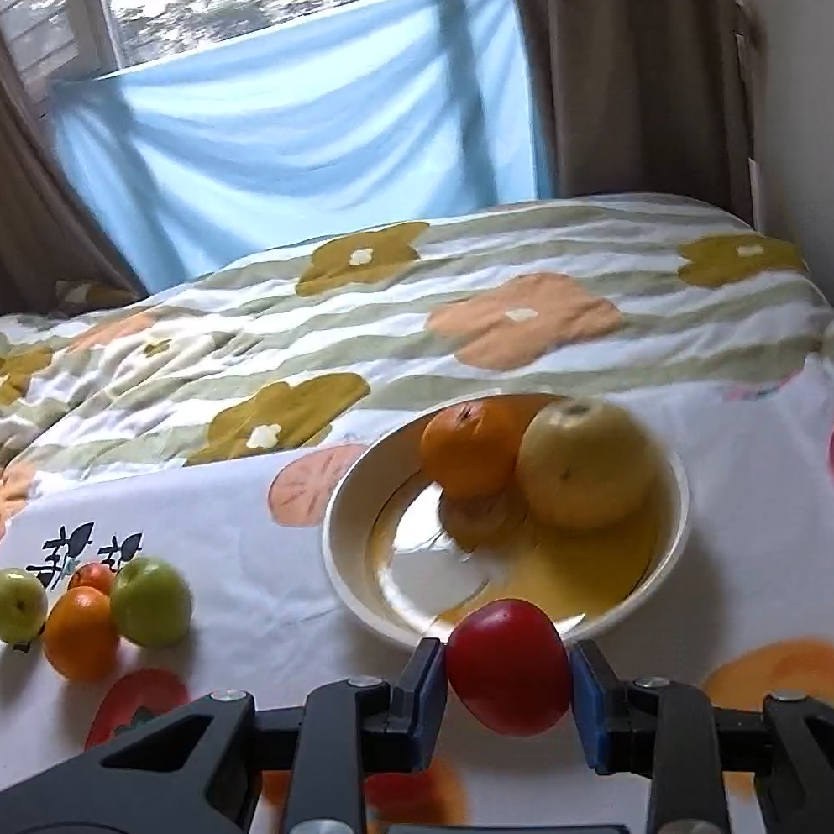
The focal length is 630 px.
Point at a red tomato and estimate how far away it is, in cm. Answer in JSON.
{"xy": [506, 667], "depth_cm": 12.9}
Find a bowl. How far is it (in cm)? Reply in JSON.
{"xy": [361, 594], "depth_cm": 31.5}
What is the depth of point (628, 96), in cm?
119.8
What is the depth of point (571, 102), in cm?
121.0
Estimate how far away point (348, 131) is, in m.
1.369
